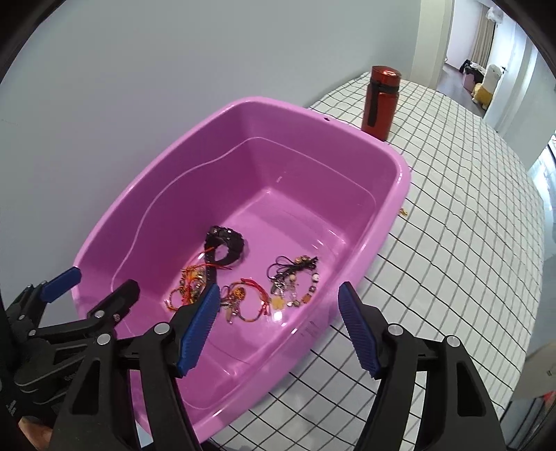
What is the depth value of the black grid located at <451, 208>? (in m)

0.342 meters

What is the depth value of the black wristwatch located at <228, 242>? (in m)

0.307 meters

What is the depth value of pixel <210, 192>? (in m)

0.308 meters

What is the depth value of the pink plastic tub located at <389, 163>? (in m)

0.182 meters

What is the depth value of pixel <433, 328>? (in m)

0.261 meters

What is the depth value of pixel <335, 211>? (in m)

0.314 meters

